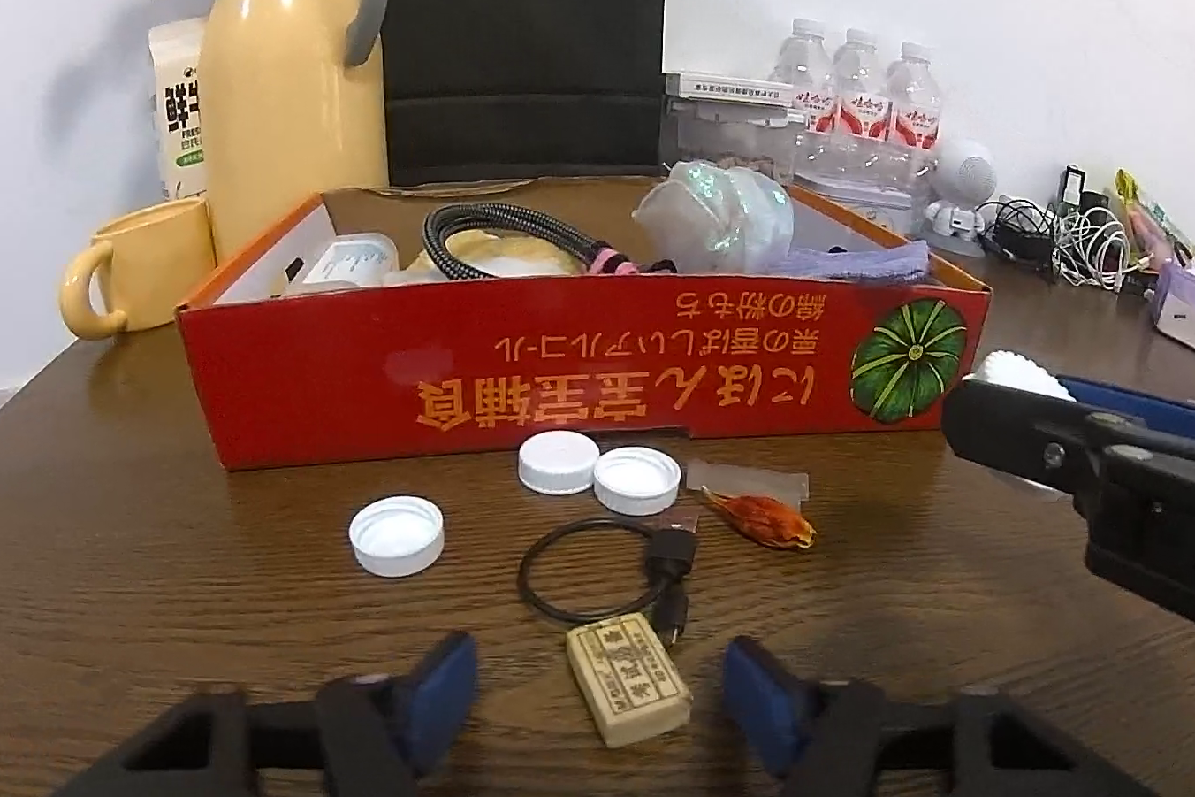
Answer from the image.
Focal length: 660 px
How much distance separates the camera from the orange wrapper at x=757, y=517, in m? 0.210 m
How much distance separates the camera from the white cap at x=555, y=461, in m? 0.231 m
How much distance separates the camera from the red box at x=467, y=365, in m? 0.225 m
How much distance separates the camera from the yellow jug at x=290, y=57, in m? 0.320 m
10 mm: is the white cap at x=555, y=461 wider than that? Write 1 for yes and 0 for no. 1
